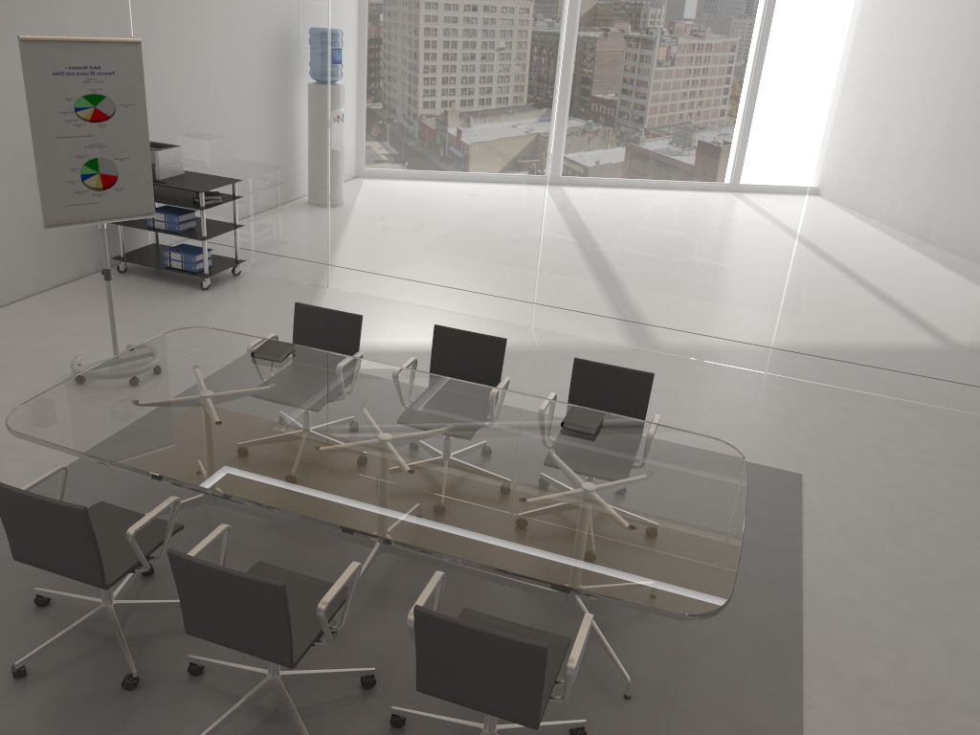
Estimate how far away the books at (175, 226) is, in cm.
722.3
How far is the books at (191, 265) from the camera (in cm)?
730.2
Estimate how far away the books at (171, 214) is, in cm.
719.4
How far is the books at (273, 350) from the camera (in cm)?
435.4
